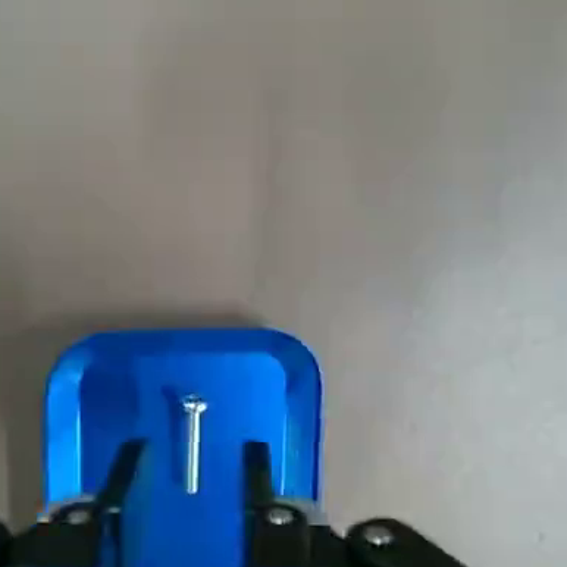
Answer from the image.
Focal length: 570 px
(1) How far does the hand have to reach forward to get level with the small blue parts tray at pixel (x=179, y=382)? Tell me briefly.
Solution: The small blue parts tray at pixel (x=179, y=382) is 0.9 inches ahead.
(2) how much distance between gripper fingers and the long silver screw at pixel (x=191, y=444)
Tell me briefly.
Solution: Around 0.8 inches, I'd say.
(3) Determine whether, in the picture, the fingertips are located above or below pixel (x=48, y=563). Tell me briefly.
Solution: In the picture, the fingertips are above pixel (x=48, y=563).
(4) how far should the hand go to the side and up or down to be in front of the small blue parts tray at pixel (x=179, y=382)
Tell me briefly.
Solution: Move the gripper 0.3 inches to the left and 0.7 inches up.
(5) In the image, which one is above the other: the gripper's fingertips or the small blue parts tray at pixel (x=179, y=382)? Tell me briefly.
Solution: In the image, the small blue parts tray at pixel (x=179, y=382) is above the gripper's fingertips.
